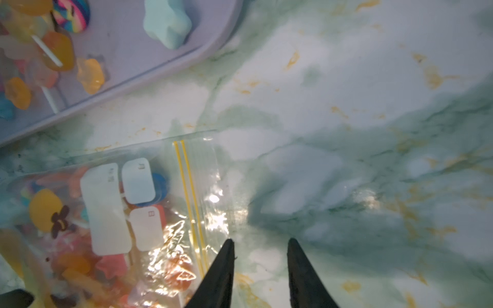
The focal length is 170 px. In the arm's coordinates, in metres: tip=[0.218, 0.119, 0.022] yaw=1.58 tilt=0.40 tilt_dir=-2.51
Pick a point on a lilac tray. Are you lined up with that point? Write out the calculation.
Lilac tray: pixel (136, 59)
Going straight down, the gripper lands at: (262, 233)
Error right in the picture ~ -0.081 m
Error up in the picture ~ 0.102 m
Picture right, in the arm's axes = (cos(yaw), sin(yaw)) = (cos(1.58), sin(1.58)) = (-0.009, 1.000)
Picture up, in the arm's axes = (-sin(yaw), cos(yaw)) = (-1.000, -0.009)
Move = error right * picture right + error up * picture up = -0.081 * (-0.009, 1.000) + 0.102 * (-1.000, -0.009) = (-0.101, -0.082) m
Target = tip + move = (0.218, 0.119) + (-0.101, -0.082) = (0.117, 0.037) m
Distance to move = sqrt((-0.101)**2 + (-0.082)**2) = 0.130 m
Lined up (within 0.02 m)? 0.130 >= 0.02, so no
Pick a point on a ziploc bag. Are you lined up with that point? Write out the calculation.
Ziploc bag: pixel (113, 226)
Going straight down, the gripper lands at: (262, 233)
Error right in the picture ~ -0.096 m
Error up in the picture ~ 0.001 m
Picture right, in the arm's axes = (cos(yaw), sin(yaw)) = (cos(1.58), sin(1.58)) = (-0.009, 1.000)
Picture up, in the arm's axes = (-sin(yaw), cos(yaw)) = (-1.000, -0.009)
Move = error right * picture right + error up * picture up = -0.096 * (-0.009, 1.000) + 0.001 * (-1.000, -0.009) = (0.000, -0.096) m
Target = tip + move = (0.218, 0.119) + (0.000, -0.096) = (0.218, 0.023) m
Distance to move = sqrt(0.000**2 + (-0.096)**2) = 0.096 m
Lined up (within 0.02 m)? 0.096 >= 0.02, so no
